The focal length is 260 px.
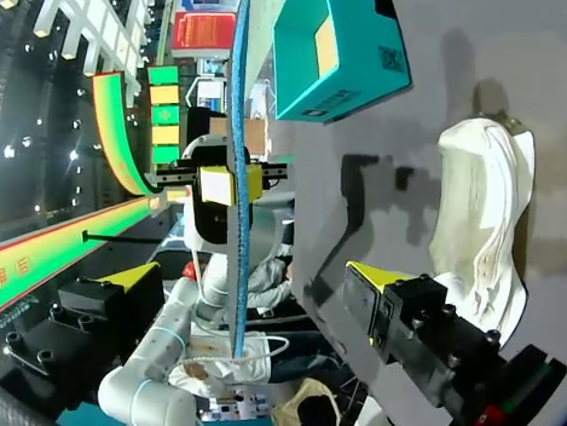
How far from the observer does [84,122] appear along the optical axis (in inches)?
206.82

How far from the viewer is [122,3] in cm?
483.7

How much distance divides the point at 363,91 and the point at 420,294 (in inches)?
16.35

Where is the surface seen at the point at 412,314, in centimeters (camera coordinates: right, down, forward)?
(4.2, 3.4, 7.2)

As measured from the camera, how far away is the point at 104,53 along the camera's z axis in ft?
16.876

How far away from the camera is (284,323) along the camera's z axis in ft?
6.975

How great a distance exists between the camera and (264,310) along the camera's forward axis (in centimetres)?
214.0

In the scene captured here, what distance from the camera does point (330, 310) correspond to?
2.230 feet

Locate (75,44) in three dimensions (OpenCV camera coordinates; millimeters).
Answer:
(-5339, -4207, 3875)

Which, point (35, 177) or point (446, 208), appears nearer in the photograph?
point (446, 208)

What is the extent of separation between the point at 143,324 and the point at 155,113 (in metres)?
8.051

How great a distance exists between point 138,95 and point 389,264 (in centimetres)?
826.4

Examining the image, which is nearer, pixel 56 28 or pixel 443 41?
pixel 443 41

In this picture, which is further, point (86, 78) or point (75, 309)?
point (86, 78)

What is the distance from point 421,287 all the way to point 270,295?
2.199 metres

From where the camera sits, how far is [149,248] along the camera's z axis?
6792 mm

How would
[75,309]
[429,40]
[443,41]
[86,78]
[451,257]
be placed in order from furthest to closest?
[86,78] > [429,40] > [443,41] > [451,257] > [75,309]

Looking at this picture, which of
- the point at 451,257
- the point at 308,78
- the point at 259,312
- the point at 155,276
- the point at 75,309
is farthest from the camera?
the point at 259,312

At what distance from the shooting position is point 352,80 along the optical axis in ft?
1.149

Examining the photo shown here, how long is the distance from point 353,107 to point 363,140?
75 mm

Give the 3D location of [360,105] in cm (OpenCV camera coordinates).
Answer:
(17.2, -22.3, 49.9)

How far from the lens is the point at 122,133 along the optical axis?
19.448 feet

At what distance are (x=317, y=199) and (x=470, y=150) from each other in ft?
2.005
